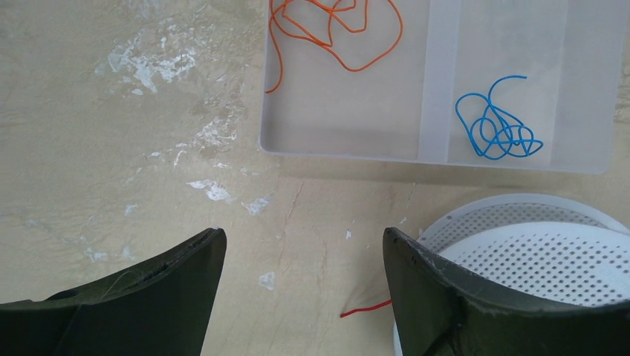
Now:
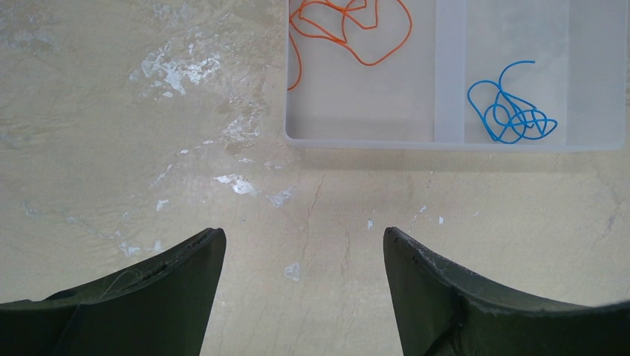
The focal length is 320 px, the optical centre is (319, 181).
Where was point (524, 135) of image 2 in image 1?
[509, 151]
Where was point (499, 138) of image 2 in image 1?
[484, 153]
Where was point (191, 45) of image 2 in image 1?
[163, 39]
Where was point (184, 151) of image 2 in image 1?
[155, 154]
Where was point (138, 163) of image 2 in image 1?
[105, 165]
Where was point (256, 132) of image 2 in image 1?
[233, 136]
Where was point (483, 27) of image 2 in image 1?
[476, 34]
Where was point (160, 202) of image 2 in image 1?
[128, 206]
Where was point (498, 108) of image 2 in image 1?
[486, 122]
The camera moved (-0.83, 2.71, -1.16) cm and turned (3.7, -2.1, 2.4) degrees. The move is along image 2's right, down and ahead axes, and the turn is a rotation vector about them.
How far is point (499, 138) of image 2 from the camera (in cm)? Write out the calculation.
Match in image 1: (484, 153)
Lens distortion: small
Corrected for the turn = (484, 153) rotated by (-3.7, 2.1, -2.4) degrees = (497, 166)
Disparity in y = 166 - 138 = 28 px
Pixels from centre = 166 - 181 = -15 px
Depth = (focal length * move down - pixels from centre * move ahead) / disparity = (320 * 2.71 - (-15) * (-1.16)) / 28 = (867.2 - 17.4) / 28 = 849.8 / 28 = 30.3 cm
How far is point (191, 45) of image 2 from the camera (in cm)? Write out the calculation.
Match in image 1: (163, 39)
Lens distortion: small
Corrected for the turn = (163, 39) rotated by (-3.7, 2.1, -2.4) degrees = (176, 71)
Disparity in y = 71 - 45 = 26 px
Pixels from centre = 71 - 181 = -110 px
Depth = (focal length * move down - pixels from centre * move ahead) / disparity = (320 * 2.71 - (-110) * (-1.16)) / 26 = (867.2 - 127.6) / 26 = 739.6 / 26 = 28.4 cm
